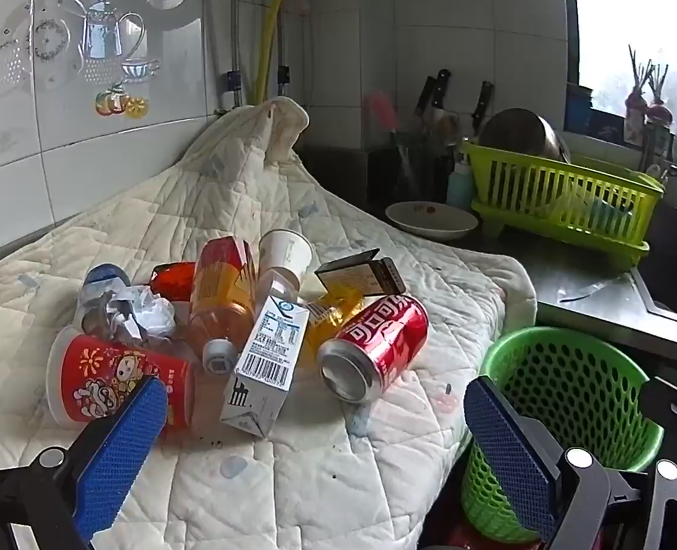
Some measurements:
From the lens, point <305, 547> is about 191 mm away.
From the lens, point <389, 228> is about 653 mm away.
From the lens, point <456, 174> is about 781 mm away.
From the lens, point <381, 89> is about 873 mm away.
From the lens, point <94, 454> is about 64 mm away.
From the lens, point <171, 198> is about 547 mm away.
